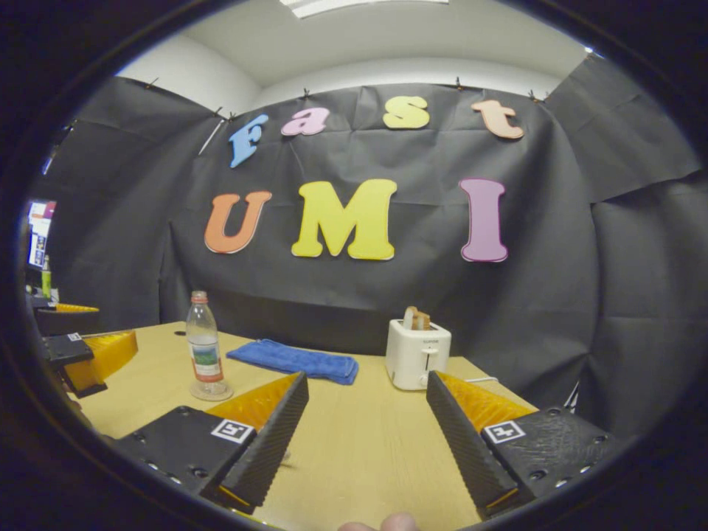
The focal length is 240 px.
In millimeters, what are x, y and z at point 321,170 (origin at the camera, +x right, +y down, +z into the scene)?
(-126, -399, 800)

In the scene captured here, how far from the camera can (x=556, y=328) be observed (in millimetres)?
498

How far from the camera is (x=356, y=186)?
75.3 centimetres

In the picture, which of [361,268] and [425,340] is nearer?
[425,340]

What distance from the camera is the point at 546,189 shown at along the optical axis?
1.838 feet

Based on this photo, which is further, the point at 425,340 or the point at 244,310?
the point at 244,310

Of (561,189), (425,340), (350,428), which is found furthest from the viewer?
(561,189)

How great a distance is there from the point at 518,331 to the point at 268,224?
0.933 m

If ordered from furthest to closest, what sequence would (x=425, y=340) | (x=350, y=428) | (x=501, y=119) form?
(x=501, y=119), (x=425, y=340), (x=350, y=428)

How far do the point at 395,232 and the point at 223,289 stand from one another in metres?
0.661

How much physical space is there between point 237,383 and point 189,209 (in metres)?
0.911

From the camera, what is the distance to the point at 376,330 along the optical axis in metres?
0.684

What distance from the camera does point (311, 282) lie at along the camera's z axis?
735mm

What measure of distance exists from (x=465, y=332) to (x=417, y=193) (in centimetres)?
51.4

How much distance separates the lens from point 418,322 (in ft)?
1.757

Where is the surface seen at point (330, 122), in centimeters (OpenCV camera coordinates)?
(-11.7, -70.5, 83.4)

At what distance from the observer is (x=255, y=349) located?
1.982 feet

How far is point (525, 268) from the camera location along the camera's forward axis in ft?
1.856

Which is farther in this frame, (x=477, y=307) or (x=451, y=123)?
(x=451, y=123)

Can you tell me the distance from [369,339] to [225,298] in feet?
1.818

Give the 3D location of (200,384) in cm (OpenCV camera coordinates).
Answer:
(-33.7, 28.3, 35.9)

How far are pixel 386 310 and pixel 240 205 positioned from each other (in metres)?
0.723

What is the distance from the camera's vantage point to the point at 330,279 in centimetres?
72.6
